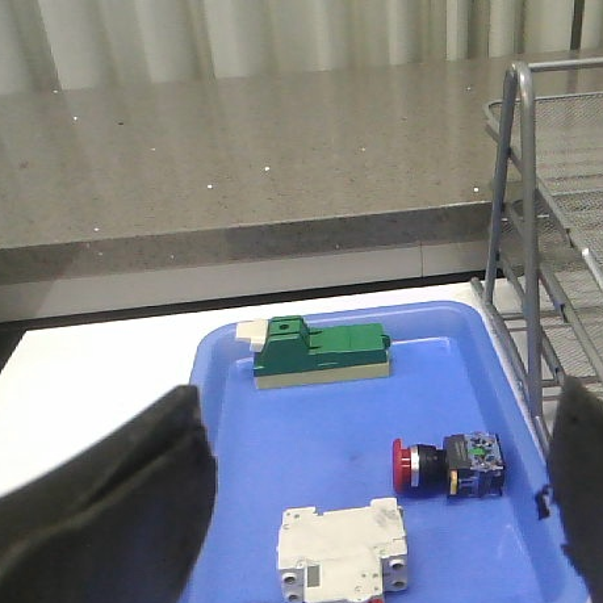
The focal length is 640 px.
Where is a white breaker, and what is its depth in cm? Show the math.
Pixel: (340, 557)
Edge pixels: (277, 564), (406, 564)
Apparent span = 406 - 277 = 129 px
Real span ≈ 7.5 cm
Depth = focal length × real span / apparent span = 640 × 7.5 / 129 = 37.2 cm
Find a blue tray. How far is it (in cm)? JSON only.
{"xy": [305, 446], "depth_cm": 50.3}
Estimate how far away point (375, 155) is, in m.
0.778
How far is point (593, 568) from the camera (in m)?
0.096
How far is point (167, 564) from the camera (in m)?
0.091
